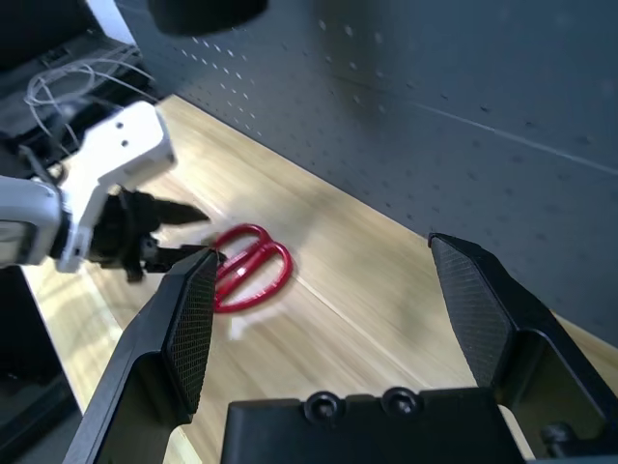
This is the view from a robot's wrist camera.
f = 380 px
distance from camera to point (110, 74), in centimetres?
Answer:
Roughly 81.2 centimetres.
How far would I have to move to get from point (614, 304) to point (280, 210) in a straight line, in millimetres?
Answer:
Roughly 289 millimetres.
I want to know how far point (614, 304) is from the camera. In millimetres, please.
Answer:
Roughly 251 millimetres.
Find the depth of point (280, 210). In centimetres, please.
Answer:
Roughly 40.7 centimetres.
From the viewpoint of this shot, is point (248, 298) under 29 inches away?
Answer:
Yes.
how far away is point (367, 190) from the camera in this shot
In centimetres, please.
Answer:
Roughly 37.6 centimetres.
